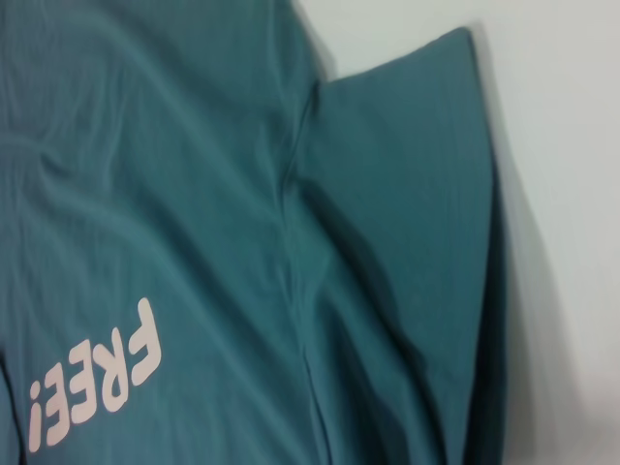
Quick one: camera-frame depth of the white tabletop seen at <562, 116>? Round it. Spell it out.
Eight inches.
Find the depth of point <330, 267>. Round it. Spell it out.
Ten inches.
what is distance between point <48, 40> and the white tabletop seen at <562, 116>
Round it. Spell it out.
Nineteen inches.
